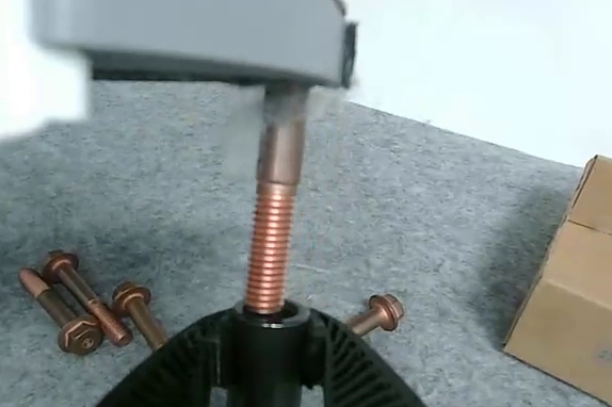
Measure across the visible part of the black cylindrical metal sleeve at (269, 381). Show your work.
True size ≈ 1.7 cm
Edge pixels: (230, 380), (300, 382)
Size in pixels = √((300 - 230)² + (382 - 380)²) = 70 px
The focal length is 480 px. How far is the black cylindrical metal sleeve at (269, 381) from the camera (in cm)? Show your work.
Depth = focal length × true size / size in pixels = 480 × 1.7 / 70 = 11.7 cm
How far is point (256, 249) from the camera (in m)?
0.11
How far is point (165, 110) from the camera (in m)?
0.46
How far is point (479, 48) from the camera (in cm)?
40.3
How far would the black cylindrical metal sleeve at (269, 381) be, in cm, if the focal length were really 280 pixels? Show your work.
Depth = focal length × true size / size in pixels = 280 × 1.7 / 70 = 6.8 cm
